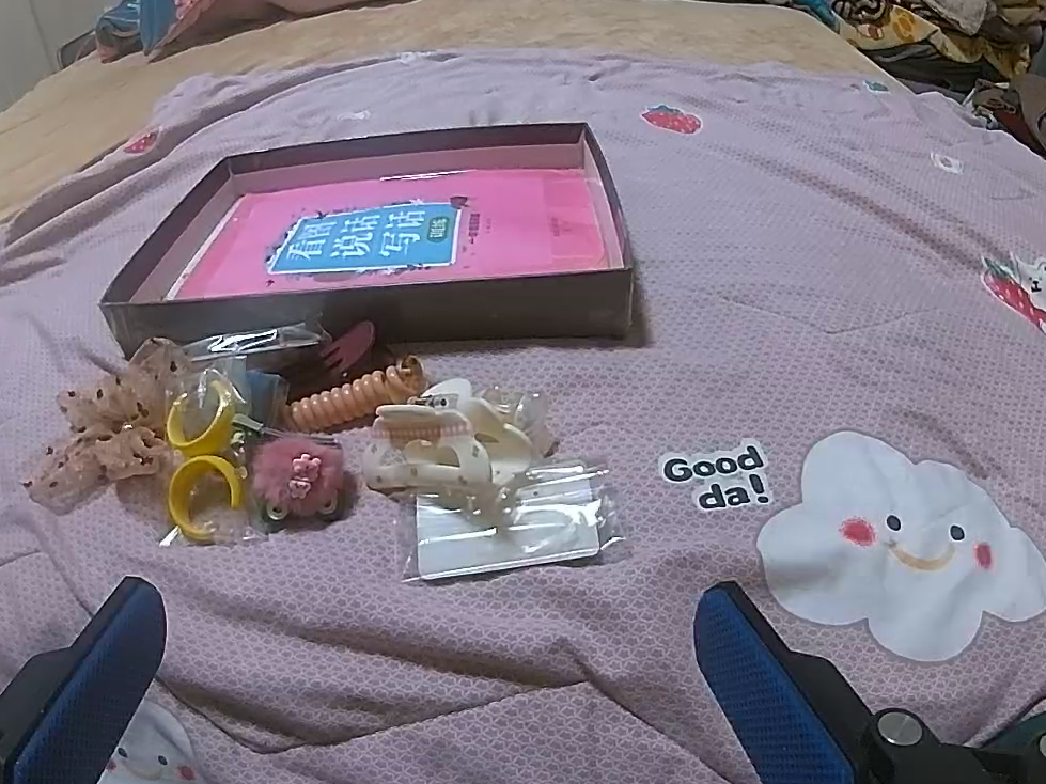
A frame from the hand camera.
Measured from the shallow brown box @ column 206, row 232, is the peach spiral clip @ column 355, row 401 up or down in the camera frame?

Down

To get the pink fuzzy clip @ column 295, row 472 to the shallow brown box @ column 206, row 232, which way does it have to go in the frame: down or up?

Up

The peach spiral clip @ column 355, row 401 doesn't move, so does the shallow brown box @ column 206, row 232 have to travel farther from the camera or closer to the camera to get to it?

Closer

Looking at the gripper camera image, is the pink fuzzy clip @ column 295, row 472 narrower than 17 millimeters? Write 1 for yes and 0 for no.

0

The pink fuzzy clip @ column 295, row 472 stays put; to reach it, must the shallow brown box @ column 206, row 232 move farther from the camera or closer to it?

Closer

